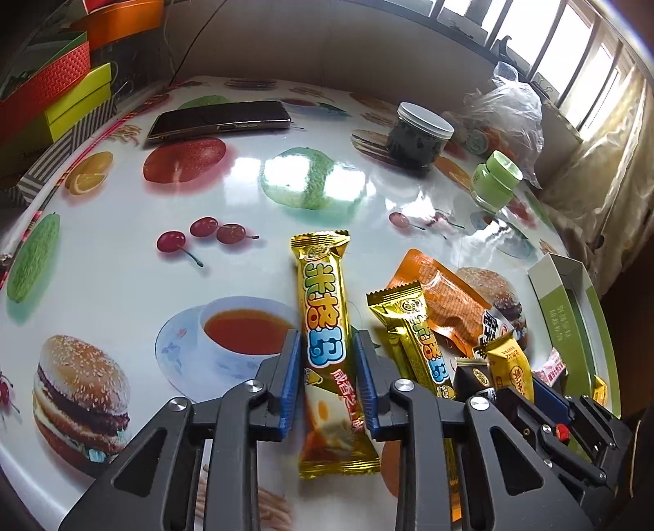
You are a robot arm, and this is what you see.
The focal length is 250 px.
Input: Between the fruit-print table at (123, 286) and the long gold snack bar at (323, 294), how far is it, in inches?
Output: Roughly 4.9 in.
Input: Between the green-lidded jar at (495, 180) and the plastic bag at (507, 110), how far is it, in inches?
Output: Roughly 8.6 in.
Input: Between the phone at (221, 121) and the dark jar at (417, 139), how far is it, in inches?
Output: Roughly 8.5 in.
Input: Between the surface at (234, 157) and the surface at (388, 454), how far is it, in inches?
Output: Roughly 9.9 in.
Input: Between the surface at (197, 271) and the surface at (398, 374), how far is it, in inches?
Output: Roughly 4.8 in.
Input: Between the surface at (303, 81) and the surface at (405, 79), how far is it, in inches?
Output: Roughly 8.1 in.
